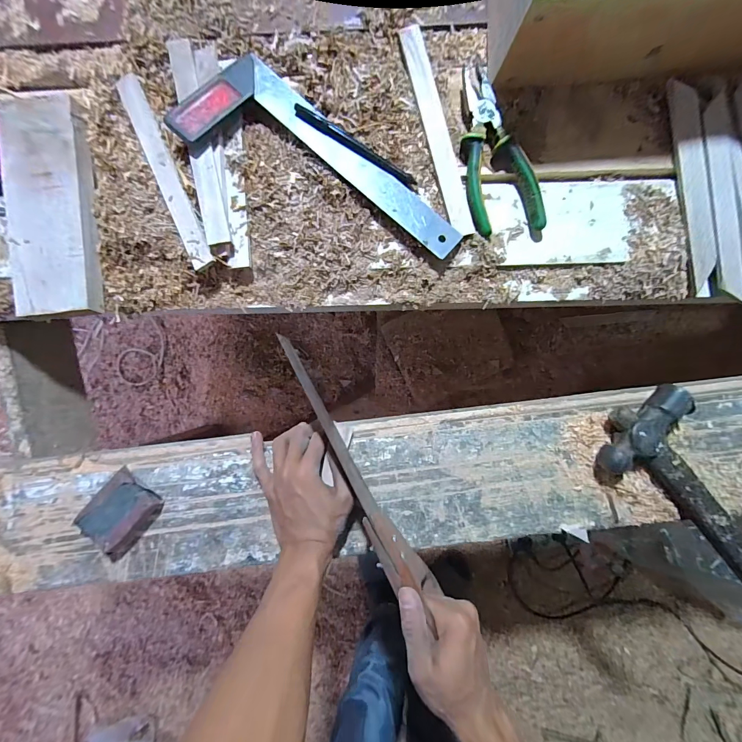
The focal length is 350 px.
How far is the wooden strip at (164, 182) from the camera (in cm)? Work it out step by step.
Edges: (123, 76), (205, 267)
True size ≈ 22.2 cm
Size in pixels = √((205 - 123)² + (267 - 76)²) = 208 px
Depth = focal length · true size / size in pixels = 350 · 22.2 / 208 = 37.4 cm
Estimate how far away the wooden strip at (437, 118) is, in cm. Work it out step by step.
Edges: (407, 26), (465, 235)
True size ≈ 23.2 cm
Size in pixels = √((465 - 407)² + (235 - 26)²) = 217 px
Depth = focal length · true size / size in pixels = 350 · 23.2 / 217 = 37.4 cm
